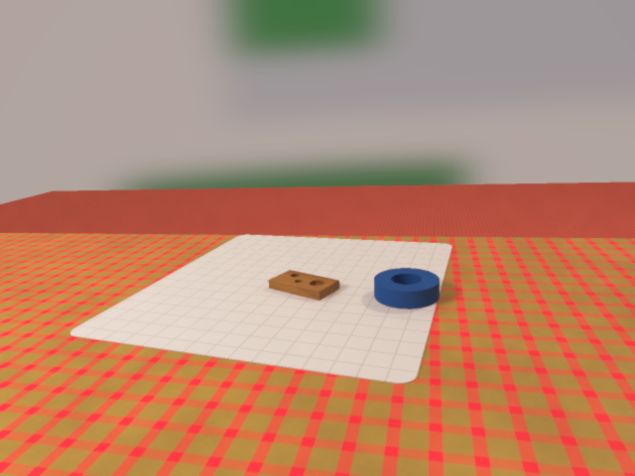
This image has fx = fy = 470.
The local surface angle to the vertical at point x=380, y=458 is 90°.
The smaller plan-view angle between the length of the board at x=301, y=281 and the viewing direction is 52°.
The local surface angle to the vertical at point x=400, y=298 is 0°.
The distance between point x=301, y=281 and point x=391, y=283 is 11cm.
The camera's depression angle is 16°.
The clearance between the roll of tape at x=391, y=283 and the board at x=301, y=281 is 4cm.
